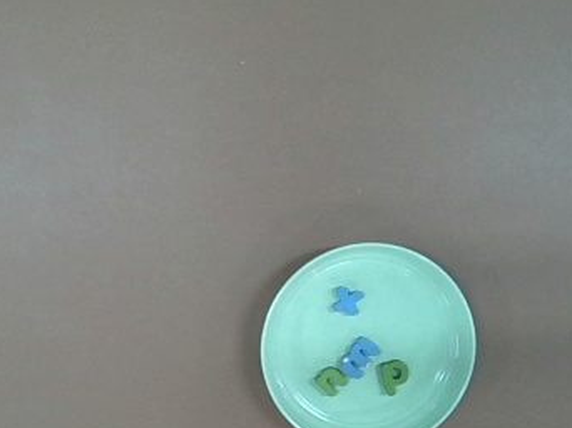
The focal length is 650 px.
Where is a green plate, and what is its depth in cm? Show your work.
Location: (423, 308)
Endpoints: (270, 397), (465, 299)
Apparent size = √((465 - 270)² + (397 - 299)²) = 218 px
True size ≈ 20.1 cm
Depth = focal length × true size / apparent size = 650 × 20.1 / 218 = 59.9 cm
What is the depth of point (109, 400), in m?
0.642
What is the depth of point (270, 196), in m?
0.613
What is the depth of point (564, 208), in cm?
60.9
